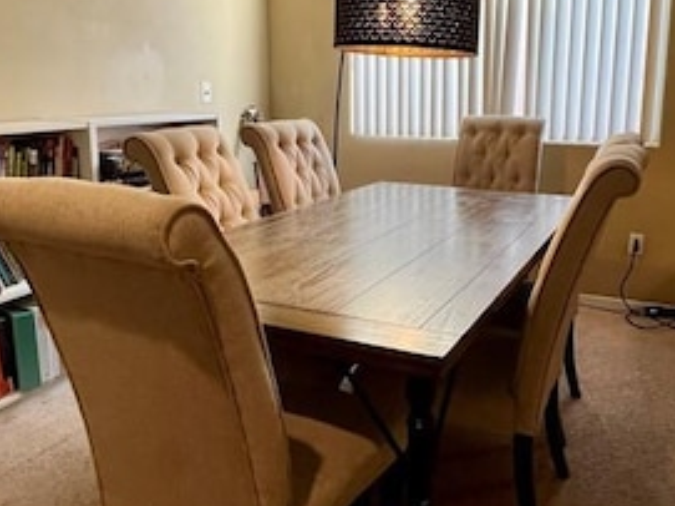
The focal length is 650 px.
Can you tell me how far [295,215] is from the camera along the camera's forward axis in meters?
2.29

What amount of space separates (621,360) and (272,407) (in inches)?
87.4

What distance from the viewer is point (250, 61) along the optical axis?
13.1 ft

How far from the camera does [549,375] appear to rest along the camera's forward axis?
5.23 ft

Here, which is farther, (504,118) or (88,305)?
(504,118)

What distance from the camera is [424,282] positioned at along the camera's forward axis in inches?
60.6

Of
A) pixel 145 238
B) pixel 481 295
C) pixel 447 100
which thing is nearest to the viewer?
pixel 145 238

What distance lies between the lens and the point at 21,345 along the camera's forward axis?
258 cm

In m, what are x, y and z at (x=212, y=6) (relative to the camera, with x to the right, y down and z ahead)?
(-0.67, -1.39, 3.61)

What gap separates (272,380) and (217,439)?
0.12 meters

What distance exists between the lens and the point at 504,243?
6.14 ft

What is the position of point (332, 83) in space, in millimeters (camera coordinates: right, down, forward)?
(-1, -1071, 3991)

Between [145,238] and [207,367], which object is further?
[207,367]

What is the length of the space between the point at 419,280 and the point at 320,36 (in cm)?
279

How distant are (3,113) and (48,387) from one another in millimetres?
1081

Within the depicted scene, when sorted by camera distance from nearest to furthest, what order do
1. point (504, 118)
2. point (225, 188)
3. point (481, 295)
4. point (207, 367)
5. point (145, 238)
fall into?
point (145, 238) → point (207, 367) → point (481, 295) → point (225, 188) → point (504, 118)

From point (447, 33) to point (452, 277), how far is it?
105cm

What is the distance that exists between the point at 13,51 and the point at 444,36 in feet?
5.48

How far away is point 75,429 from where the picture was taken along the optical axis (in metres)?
2.45

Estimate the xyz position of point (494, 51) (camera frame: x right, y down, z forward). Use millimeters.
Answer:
(905, -1148, 3490)

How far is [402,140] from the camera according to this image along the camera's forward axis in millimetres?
3885

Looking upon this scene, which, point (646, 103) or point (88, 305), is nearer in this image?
point (88, 305)

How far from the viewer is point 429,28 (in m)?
2.18
